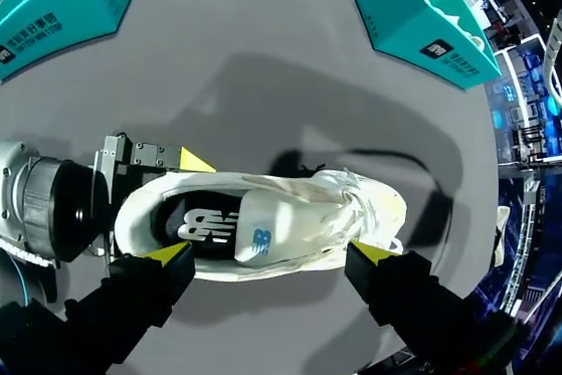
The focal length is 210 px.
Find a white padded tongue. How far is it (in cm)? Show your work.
Pixel: (279, 228)
Edge pixels: (280, 261), (292, 196)
Size in the image = √((292 - 280)² + (261 - 196)²) = 66 px
Real size ≈ 4.9 cm
Distance from the camera = focal length × real size / size in the image = 210 × 4.9 / 66 = 15.6 cm
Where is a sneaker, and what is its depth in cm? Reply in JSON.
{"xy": [252, 226], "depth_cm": 14.4}
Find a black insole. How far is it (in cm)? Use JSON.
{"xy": [201, 218], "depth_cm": 17.8}
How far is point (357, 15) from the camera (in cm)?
29.0
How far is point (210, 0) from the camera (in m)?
0.235
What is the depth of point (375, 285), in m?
0.073
